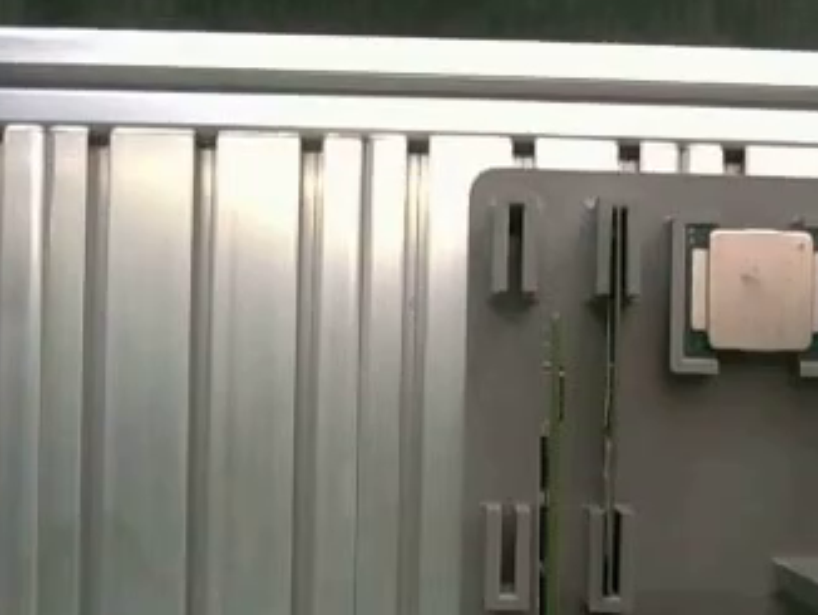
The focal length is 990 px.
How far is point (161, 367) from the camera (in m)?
0.367
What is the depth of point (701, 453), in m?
0.365
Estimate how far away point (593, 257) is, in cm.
36.3
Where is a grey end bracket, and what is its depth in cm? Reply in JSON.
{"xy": [508, 523], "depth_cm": 35.6}
